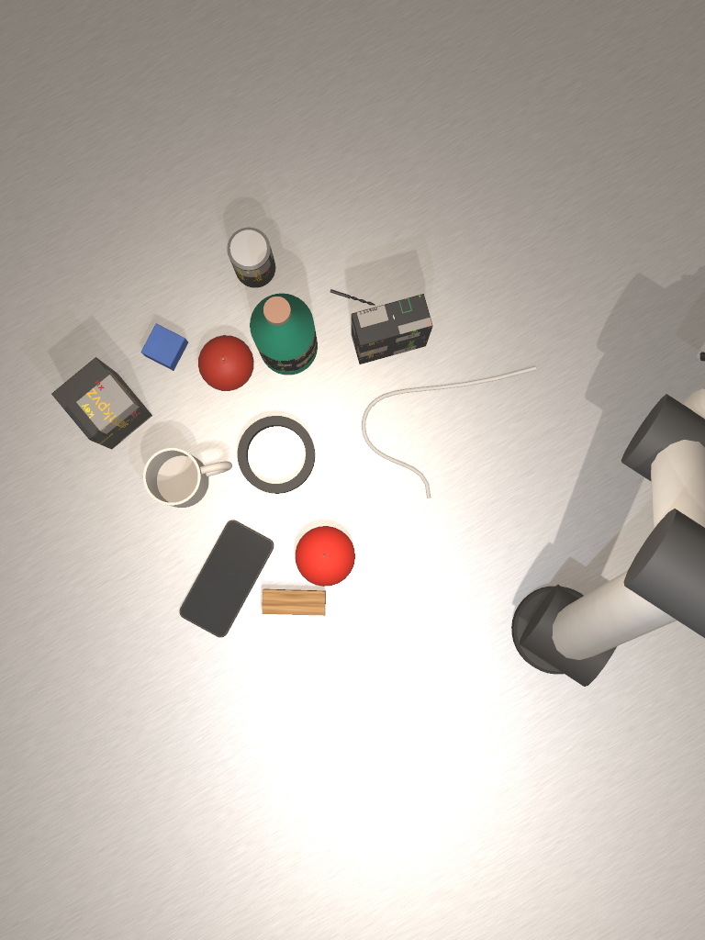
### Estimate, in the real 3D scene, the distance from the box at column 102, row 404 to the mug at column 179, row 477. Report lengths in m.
0.20

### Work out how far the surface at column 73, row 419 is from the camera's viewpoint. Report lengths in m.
1.82

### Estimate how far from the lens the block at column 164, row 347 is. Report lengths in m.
1.96

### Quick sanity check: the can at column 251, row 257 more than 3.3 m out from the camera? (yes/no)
no

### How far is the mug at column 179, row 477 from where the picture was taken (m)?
1.99

